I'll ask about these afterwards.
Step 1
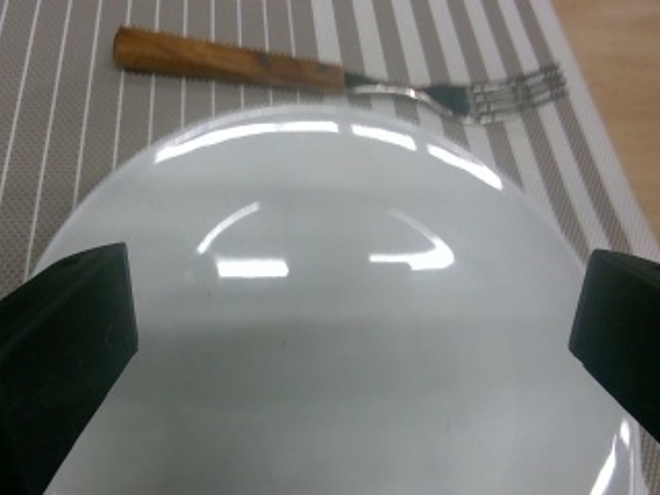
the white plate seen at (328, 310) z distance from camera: 16.3 cm
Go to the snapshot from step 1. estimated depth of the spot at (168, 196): 15.9 cm
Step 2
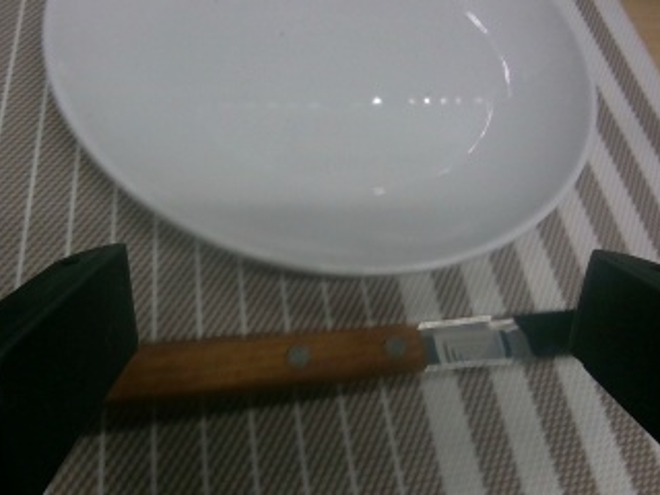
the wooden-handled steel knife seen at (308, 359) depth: 11.9 cm
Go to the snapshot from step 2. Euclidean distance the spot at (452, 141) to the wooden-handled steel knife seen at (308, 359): 10.2 cm
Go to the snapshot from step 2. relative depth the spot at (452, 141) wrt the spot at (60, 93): 4.3 cm
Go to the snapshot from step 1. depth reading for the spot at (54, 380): 6.3 cm
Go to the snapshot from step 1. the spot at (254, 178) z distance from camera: 17.2 cm
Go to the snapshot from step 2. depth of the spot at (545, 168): 15.9 cm
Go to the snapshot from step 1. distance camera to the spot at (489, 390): 16.4 cm
